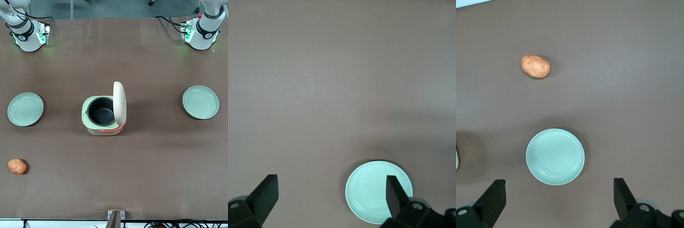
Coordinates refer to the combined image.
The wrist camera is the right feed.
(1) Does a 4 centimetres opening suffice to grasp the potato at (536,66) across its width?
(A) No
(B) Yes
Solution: (A)
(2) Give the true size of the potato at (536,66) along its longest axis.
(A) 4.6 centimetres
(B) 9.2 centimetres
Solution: (B)
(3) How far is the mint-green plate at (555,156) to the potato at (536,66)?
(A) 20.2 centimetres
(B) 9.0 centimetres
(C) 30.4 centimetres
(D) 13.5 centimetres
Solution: (C)
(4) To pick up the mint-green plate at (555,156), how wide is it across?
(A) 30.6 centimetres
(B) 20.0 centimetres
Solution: (B)
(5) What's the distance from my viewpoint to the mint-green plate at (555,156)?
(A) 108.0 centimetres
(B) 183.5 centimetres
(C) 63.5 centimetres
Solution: (C)
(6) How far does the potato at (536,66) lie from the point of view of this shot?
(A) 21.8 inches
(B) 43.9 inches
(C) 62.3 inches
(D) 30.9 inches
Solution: (A)
